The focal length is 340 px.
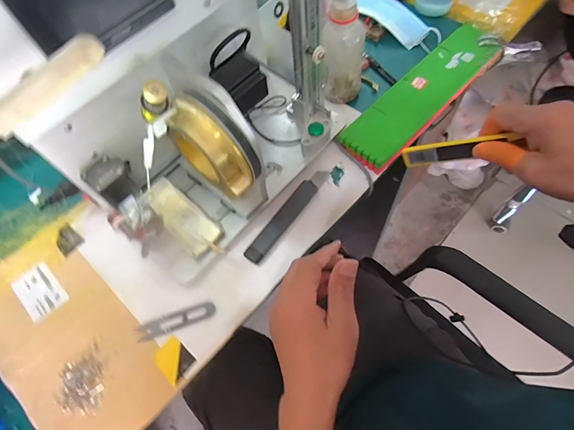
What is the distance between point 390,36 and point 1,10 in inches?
22.31

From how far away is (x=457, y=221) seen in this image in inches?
48.03

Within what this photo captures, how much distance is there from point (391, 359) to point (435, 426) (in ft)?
0.622

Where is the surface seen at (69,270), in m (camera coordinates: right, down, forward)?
(-0.303, 0.078, 0.481)

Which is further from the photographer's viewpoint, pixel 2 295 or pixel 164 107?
pixel 2 295

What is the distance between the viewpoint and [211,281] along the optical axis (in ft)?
1.492

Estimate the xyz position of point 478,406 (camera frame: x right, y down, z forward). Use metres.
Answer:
(0.181, 0.181, 0.325)

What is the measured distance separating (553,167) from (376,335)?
34.3cm

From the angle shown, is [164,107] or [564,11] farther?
[564,11]

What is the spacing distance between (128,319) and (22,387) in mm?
134

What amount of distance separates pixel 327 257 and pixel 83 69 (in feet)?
0.843

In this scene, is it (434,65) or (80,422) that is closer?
(80,422)

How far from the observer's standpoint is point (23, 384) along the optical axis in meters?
0.409

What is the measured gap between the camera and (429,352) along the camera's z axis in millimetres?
516

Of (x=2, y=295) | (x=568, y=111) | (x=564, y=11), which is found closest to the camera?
(x=568, y=111)

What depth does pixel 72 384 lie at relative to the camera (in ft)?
1.343

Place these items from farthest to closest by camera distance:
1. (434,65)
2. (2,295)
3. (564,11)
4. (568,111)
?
(564,11)
(434,65)
(2,295)
(568,111)

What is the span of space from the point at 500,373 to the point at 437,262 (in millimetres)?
266

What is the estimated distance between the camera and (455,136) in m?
1.086

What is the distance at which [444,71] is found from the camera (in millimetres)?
568

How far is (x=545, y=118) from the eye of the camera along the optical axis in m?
0.312

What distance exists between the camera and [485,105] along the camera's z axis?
3.126ft

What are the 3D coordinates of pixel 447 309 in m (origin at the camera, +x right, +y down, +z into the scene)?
(0.326, 0.192, 0.697)
